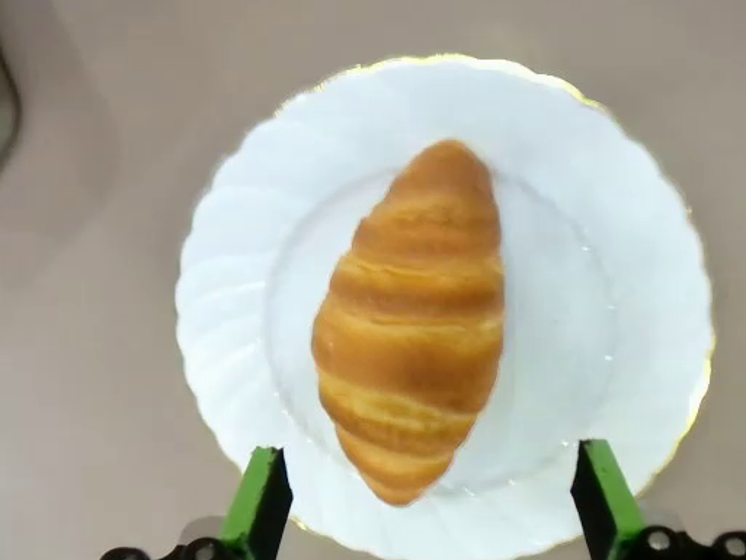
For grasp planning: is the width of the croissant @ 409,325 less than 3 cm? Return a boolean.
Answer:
False
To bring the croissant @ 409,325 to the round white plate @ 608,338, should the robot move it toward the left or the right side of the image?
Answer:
Right
